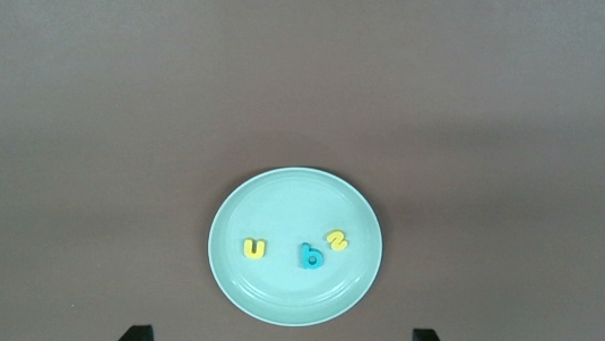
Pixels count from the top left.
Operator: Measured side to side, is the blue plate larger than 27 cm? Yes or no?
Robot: No.
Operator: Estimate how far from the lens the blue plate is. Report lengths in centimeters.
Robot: 51.8
